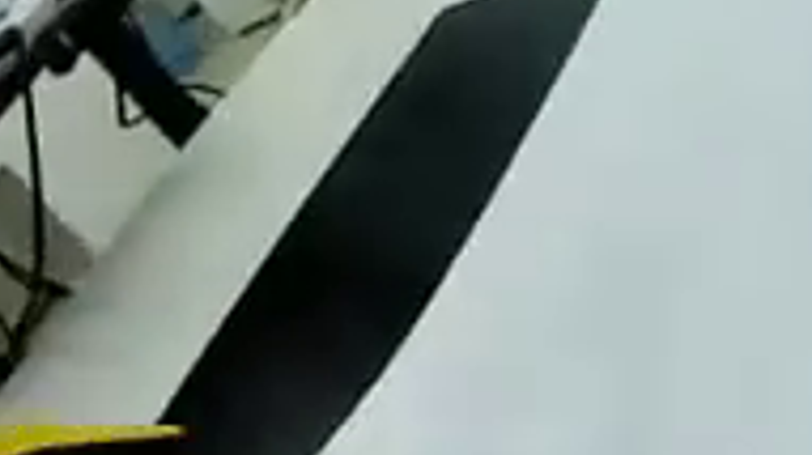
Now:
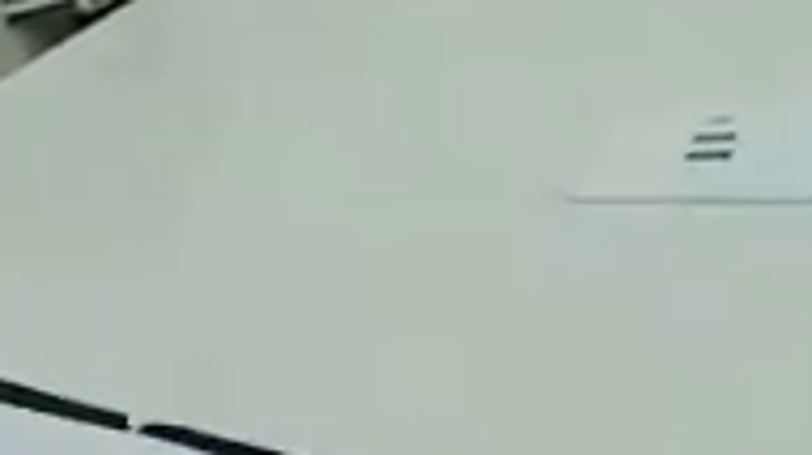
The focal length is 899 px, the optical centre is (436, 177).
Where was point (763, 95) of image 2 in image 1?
out of view
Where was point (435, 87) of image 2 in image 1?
out of view
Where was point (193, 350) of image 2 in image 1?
out of view
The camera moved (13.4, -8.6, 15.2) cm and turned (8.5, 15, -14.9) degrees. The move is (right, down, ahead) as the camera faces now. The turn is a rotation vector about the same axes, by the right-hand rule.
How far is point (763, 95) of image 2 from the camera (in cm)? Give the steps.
In image 1: out of view, so can't triangulate
Estimated depth: about 25.9 cm
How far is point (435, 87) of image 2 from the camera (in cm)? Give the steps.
In image 1: out of view, so can't triangulate
Estimated depth: about 33.1 cm
